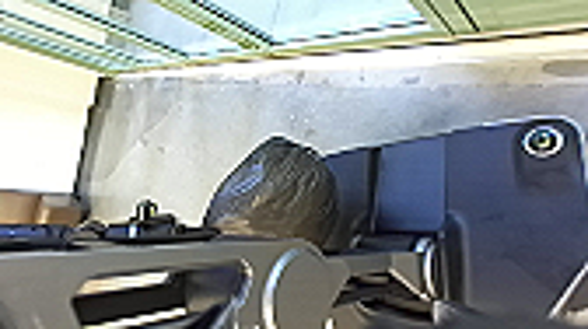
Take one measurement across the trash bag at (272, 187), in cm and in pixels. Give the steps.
Actual size ≈ 23.3 cm
Opposite edges: (224, 181), (335, 197)
Apparent size = sqrt((335 - 224)^2 + (197 - 181)^2) = 112 px
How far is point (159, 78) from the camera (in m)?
2.570
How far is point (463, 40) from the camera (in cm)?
93.6
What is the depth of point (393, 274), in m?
0.498
